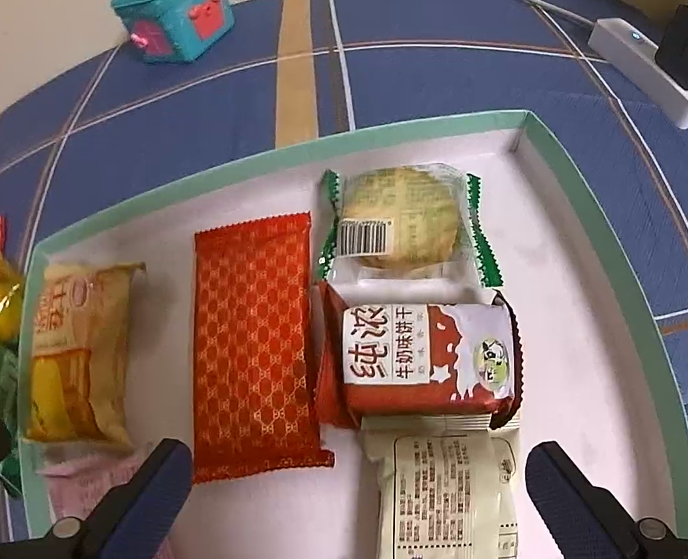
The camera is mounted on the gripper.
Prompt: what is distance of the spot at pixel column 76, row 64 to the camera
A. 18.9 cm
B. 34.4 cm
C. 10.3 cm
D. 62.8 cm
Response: B. 34.4 cm

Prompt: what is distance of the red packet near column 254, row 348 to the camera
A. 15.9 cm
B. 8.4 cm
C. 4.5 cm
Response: A. 15.9 cm

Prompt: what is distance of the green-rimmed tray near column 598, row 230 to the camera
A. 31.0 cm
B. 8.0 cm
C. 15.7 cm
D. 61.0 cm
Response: C. 15.7 cm

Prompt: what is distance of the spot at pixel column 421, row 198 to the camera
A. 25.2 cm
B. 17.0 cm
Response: B. 17.0 cm

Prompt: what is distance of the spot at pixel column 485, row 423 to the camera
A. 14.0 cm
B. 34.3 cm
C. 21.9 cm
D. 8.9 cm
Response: A. 14.0 cm

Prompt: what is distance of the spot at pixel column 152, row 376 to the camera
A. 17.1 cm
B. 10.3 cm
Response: A. 17.1 cm

